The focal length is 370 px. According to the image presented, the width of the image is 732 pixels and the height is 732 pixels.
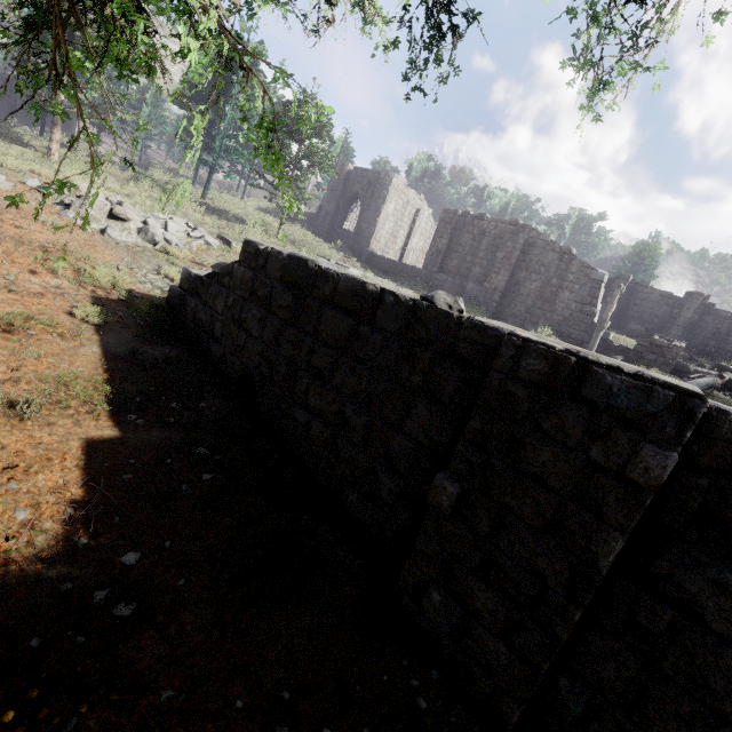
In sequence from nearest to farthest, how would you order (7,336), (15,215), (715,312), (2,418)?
(2,418) < (7,336) < (15,215) < (715,312)

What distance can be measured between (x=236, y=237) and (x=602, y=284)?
18929mm

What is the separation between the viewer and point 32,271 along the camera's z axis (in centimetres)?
639

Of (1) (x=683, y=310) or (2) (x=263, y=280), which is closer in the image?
(2) (x=263, y=280)

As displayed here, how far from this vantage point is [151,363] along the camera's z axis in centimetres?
583

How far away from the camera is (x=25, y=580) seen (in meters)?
2.79

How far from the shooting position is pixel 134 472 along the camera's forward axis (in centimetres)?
397

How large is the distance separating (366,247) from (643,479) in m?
28.2

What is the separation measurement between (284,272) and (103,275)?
452cm

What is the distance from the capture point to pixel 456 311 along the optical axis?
152 inches

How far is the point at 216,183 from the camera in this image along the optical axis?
4522 cm

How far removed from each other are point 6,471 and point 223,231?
14919 millimetres

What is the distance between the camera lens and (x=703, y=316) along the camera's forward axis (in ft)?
79.4

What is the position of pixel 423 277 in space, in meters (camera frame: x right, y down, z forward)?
(4.16, -6.38, 26.34)

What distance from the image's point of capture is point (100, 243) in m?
8.94

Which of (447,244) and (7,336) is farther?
(447,244)

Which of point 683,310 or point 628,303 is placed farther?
point 628,303

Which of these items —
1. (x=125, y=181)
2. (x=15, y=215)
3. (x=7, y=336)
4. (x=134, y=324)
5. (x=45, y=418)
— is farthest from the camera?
(x=125, y=181)

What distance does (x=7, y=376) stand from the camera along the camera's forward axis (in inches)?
165

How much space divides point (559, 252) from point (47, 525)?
2413 cm

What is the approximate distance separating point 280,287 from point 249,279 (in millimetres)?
806

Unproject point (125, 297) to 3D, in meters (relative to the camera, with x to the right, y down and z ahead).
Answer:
(-4.87, -1.38, 7.40)

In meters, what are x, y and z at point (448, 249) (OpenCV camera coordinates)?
(5.78, -8.10, 25.53)
